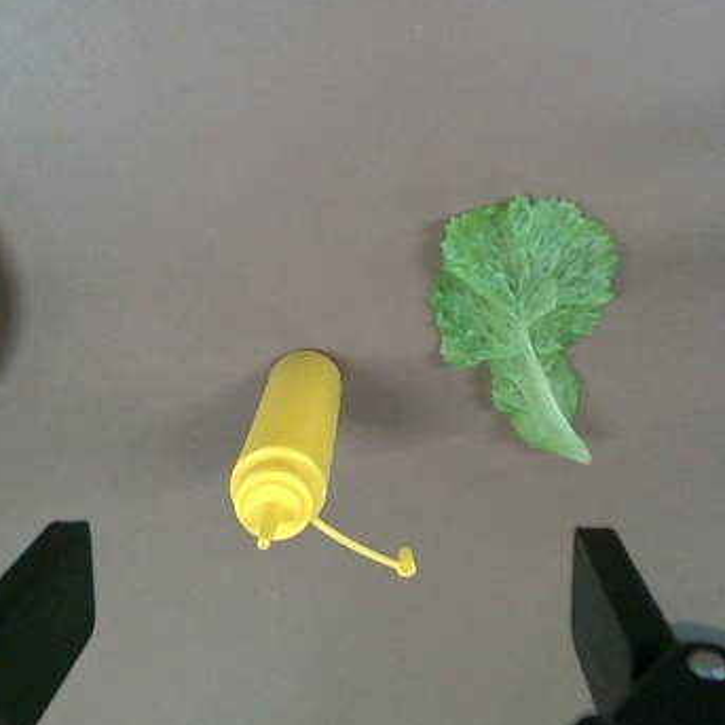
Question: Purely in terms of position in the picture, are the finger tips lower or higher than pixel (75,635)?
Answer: Higher

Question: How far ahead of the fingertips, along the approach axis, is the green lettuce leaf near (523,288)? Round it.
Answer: Roughly 33 cm

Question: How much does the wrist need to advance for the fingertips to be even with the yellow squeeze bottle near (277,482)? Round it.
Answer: Roughly 22 cm

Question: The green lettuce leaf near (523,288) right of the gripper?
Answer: Yes

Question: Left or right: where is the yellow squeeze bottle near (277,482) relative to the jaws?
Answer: Left

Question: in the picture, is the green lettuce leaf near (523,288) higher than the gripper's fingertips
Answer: Yes

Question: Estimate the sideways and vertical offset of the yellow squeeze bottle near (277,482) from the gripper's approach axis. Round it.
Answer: 4 cm to the left, 8 cm down

